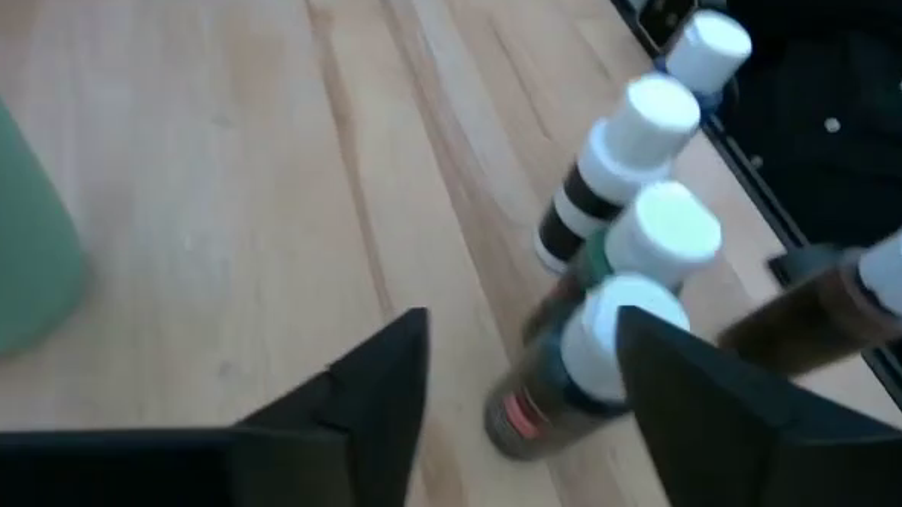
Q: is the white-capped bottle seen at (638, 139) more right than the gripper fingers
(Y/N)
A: Y
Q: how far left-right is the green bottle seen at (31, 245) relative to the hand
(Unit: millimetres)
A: left: 151
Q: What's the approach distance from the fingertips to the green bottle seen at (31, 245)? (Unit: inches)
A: 1.9
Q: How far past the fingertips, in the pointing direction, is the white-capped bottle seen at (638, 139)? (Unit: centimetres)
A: 7.7
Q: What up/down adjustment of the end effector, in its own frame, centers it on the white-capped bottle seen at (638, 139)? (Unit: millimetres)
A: up: 29
